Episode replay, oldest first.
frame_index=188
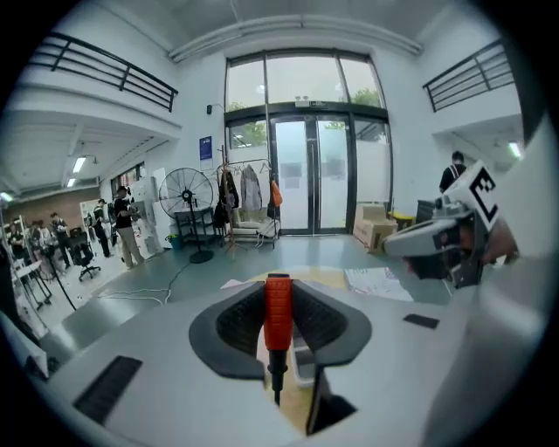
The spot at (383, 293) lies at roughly 0.9 feet from the camera.
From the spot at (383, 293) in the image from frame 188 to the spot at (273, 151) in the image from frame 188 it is 8.6 feet.
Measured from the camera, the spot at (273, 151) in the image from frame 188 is 7.8 feet away.
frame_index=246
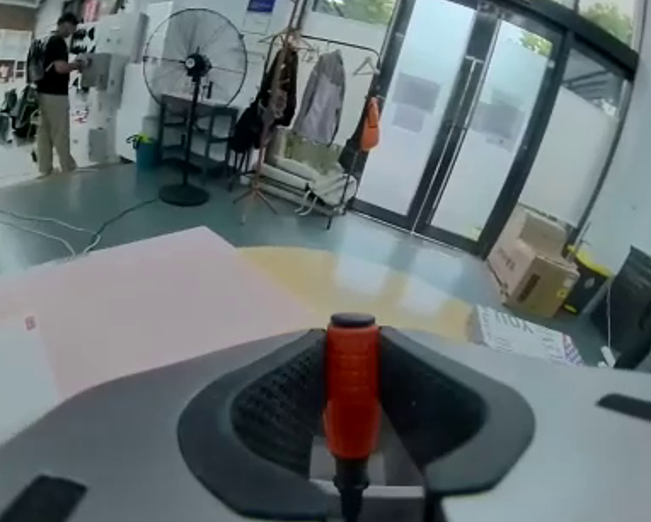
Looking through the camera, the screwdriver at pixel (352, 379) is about 0.3 feet away.
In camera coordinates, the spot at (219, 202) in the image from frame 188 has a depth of 7.4 feet.
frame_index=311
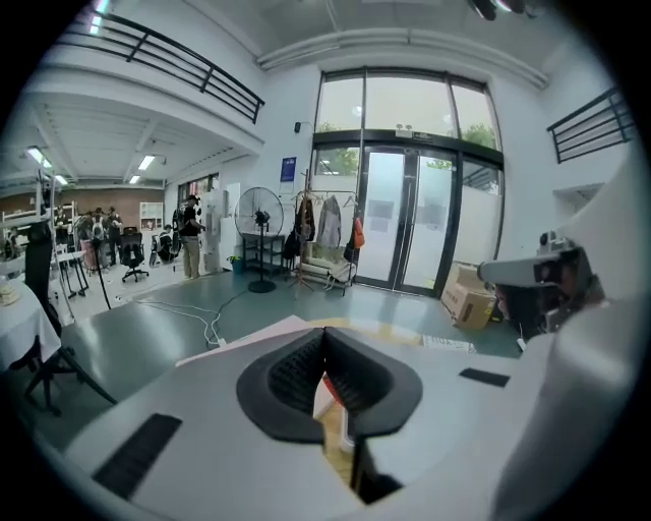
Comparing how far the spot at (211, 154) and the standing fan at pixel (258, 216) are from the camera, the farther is the spot at (211, 154).
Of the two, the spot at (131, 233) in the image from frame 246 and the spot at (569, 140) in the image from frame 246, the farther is the spot at (569, 140) in the image from frame 246.
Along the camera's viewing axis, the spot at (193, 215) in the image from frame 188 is 6.0 feet out.
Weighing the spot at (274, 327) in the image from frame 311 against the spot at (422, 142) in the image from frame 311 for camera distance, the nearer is the spot at (274, 327) in the image from frame 311.
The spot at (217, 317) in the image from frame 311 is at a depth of 4.5 feet.
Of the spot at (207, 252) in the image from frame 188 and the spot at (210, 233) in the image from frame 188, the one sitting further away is the spot at (210, 233) in the image from frame 188.
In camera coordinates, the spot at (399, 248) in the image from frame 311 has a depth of 7.8 feet.
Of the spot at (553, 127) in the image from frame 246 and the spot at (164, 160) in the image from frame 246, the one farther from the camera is the spot at (164, 160) in the image from frame 246.
